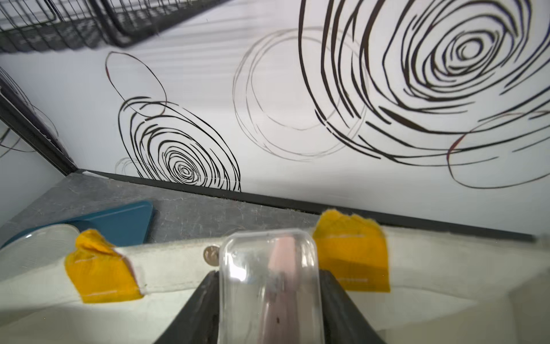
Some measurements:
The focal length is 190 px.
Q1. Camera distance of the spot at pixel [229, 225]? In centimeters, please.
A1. 37.0 centimeters

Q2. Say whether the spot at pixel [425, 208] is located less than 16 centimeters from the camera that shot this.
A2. nope

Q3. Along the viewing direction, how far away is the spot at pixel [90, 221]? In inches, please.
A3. 16.3 inches

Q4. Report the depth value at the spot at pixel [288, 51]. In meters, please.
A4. 0.245 meters

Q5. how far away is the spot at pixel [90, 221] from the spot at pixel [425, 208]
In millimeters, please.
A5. 663 millimeters

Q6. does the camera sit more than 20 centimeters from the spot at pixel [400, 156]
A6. yep

